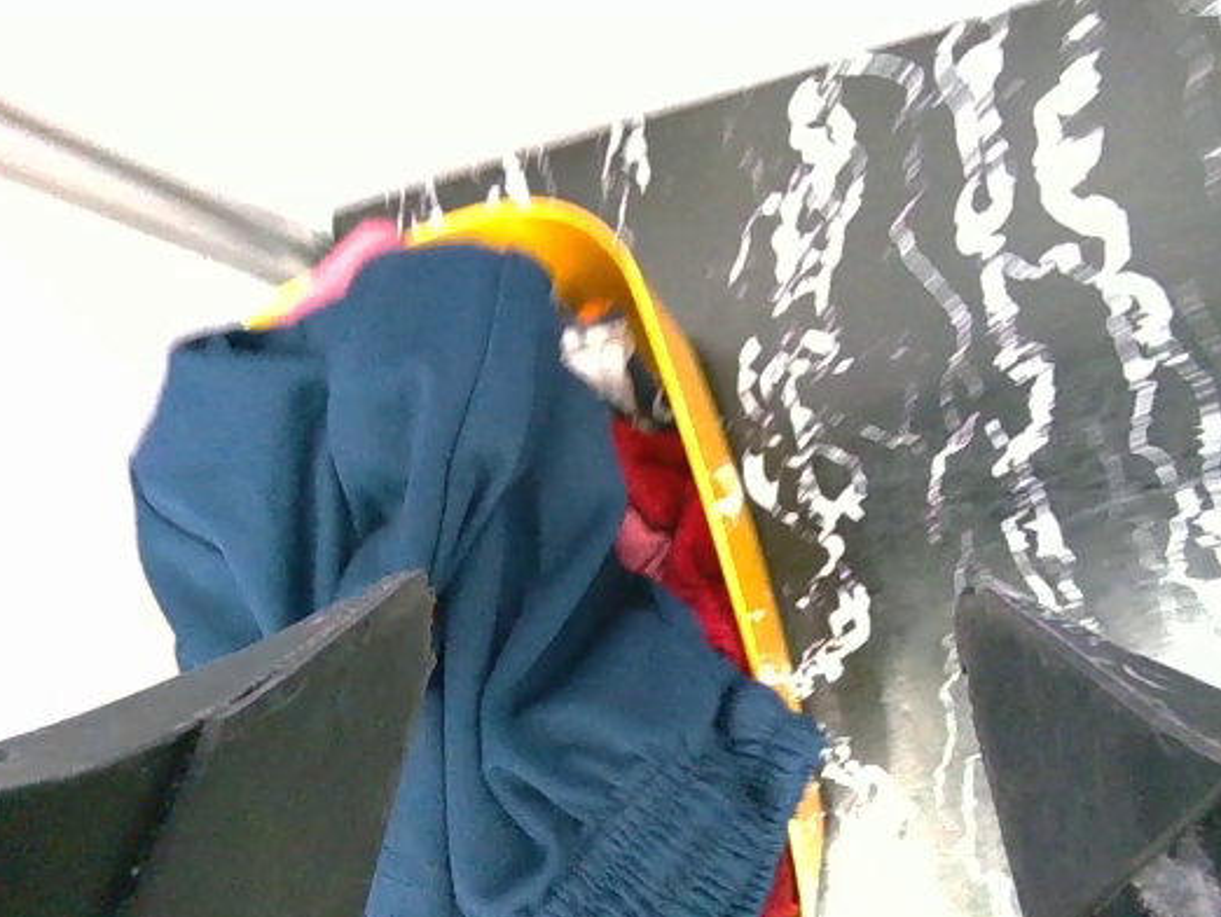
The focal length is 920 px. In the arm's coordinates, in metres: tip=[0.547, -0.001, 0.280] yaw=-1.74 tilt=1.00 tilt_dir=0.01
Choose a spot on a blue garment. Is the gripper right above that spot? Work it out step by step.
Blue garment: pixel (492, 562)
Where the gripper would land: (863, 584)
Gap right in the picture: about -0.087 m
Gap up in the picture: about 0.006 m
Picture right, in the arm's axes = (cos(yaw), sin(yaw)) = (cos(-1.74), sin(-1.74)) = (-0.168, -0.986)
Picture up, in the arm's axes = (-sin(yaw), cos(yaw)) = (0.986, -0.168)
Move = gap right * picture right + gap up * picture up = -0.087 * (-0.168, -0.986) + 0.006 * (0.986, -0.168) = (0.021, 0.085) m
Target = tip + move = (0.547, -0.001) + (0.021, 0.085) = (0.568, 0.084) m
Length of the move = sqrt(0.021^2 + 0.085^2) = 0.088 m
Lined up (within 0.02 m)? 0.088 >= 0.02, so no
